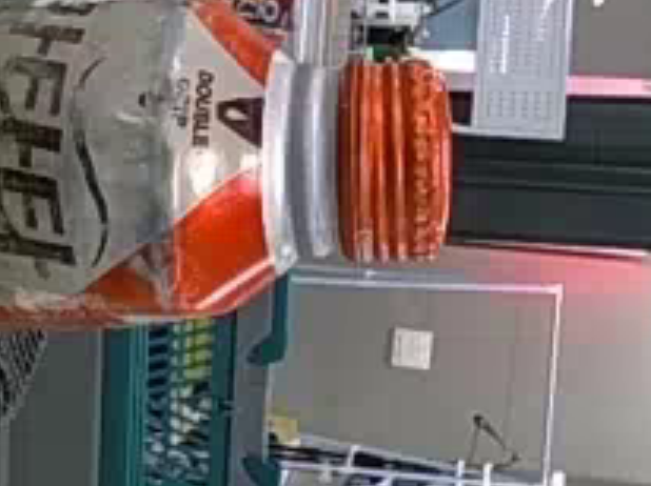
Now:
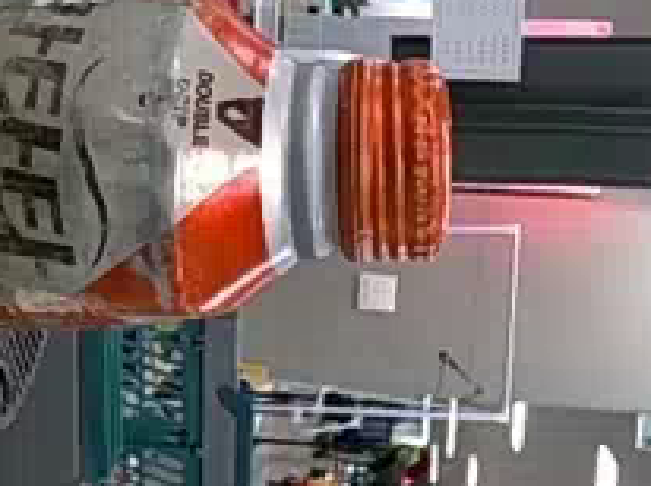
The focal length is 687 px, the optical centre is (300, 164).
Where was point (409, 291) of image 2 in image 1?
[445, 351]
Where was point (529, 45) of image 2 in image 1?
[574, 103]
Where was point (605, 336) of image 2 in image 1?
[650, 406]
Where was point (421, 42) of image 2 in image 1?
[463, 96]
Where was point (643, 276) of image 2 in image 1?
out of view
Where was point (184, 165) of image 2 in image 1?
moved
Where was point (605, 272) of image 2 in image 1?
out of view
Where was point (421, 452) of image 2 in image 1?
out of view
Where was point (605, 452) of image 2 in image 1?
out of view
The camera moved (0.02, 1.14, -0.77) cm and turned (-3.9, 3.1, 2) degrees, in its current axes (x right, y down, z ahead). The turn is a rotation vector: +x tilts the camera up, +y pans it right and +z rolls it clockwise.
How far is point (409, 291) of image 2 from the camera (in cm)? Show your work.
Same point in image 1: (445, 351)
Lens distortion: small
Corrected for the turn = (445, 351) rotated by (3.9, -3.1, -2) degrees = (410, 296)
Shift in y = 296 − 291 = 5 px, too small to triangulate
Estimated depth ≈ 228.8 cm
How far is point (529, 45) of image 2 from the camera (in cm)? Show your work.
Same point in image 1: (574, 103)
Lens distortion: small
Corrected for the turn = (574, 103) rotated by (3.9, -3.1, -2) degrees = (531, 48)
Shift in y = 48 − 45 = 3 px, too small to triangulate
Estimated depth ≈ 156.0 cm
